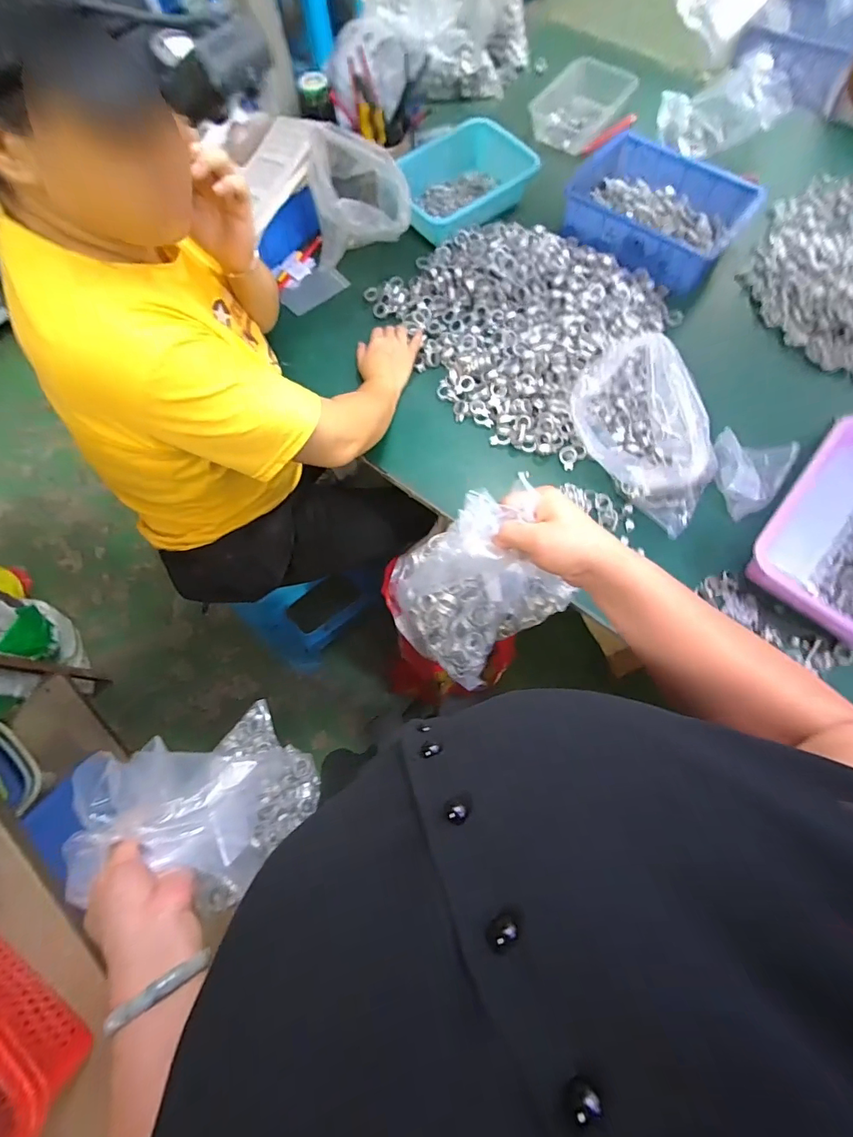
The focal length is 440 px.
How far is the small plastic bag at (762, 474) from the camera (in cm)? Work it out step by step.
Edges: (734, 433), (734, 521)
True span ≈ 13.3 cm
Span in pixels = 521 − 433 = 88 px
Depth = focal length × true span ÷ span in pixels = 440 × 13.3 ÷ 88 = 66.5 cm
